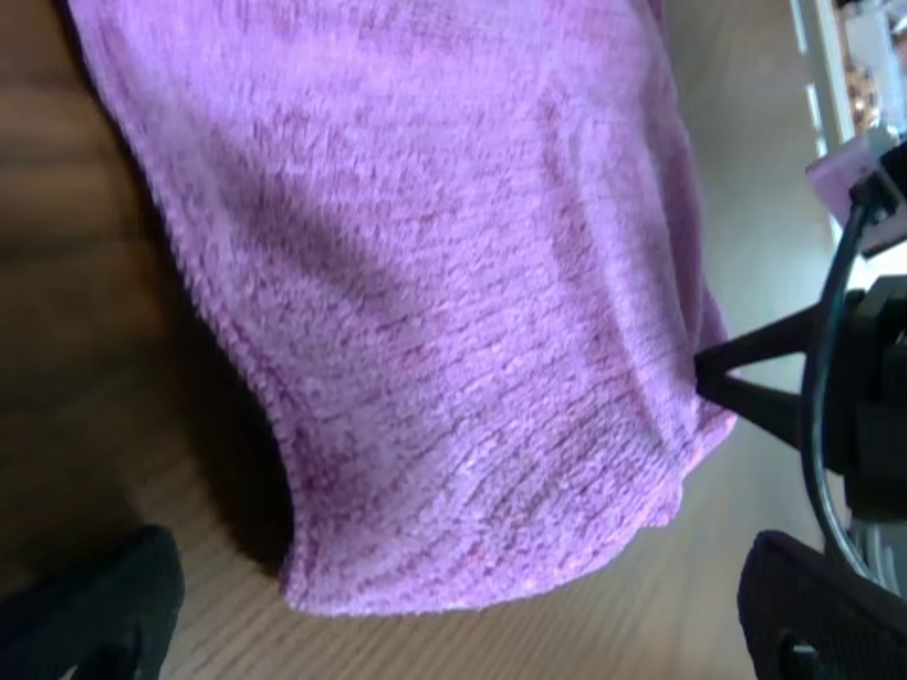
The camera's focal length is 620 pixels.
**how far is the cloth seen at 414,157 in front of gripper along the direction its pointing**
That'd be 8.9cm.

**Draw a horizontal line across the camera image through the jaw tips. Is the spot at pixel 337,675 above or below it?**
The spot at pixel 337,675 appears below the jaw tips in the camera image.

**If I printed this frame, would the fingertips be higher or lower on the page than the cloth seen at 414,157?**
In the frame, the fingertips appear lower than the cloth seen at 414,157.

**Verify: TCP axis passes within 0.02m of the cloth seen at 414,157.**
Nope.

